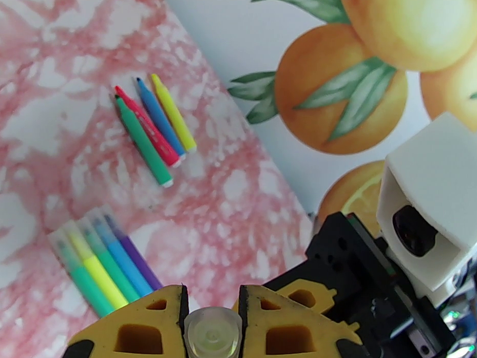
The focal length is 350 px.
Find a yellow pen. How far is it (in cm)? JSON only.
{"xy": [163, 94], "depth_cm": 46.6}
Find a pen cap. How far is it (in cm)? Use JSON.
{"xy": [58, 239], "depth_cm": 25.1}
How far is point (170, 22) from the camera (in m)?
0.615
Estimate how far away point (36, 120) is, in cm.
29.6
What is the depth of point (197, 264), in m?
0.380
